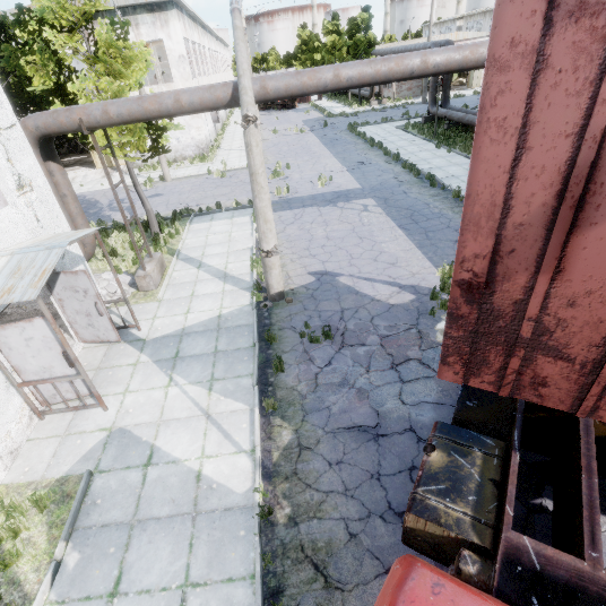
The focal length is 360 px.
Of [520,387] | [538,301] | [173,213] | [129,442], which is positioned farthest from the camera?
[173,213]

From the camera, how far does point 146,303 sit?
1122cm

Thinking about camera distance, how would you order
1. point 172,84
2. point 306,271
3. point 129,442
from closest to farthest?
point 129,442
point 306,271
point 172,84

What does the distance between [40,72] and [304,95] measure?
9.96 meters

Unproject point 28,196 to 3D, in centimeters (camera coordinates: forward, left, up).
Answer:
(841, 658, 254)

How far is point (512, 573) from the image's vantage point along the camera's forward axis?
3.32 meters

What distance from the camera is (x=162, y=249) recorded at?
14239mm

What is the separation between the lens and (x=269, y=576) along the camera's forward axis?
4729mm

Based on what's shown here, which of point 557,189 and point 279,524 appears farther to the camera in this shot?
point 279,524

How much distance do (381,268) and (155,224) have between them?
1035cm

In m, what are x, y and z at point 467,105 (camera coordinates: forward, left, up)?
(34.32, -14.52, 17.47)

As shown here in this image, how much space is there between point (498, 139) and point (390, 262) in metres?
10.0

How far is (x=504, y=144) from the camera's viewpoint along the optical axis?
6.64 ft

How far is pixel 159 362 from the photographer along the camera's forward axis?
873cm

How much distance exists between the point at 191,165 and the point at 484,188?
29.2 metres

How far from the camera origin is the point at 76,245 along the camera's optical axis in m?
10.1

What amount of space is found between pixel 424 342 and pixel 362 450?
3212 mm

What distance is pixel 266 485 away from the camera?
5.83 meters

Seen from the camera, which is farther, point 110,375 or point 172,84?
point 172,84

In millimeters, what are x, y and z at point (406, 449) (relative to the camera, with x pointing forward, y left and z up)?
(6220, -1762, -2534)

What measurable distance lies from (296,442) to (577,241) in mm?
5473

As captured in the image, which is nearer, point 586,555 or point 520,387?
point 520,387

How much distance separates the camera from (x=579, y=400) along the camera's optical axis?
9.02 ft
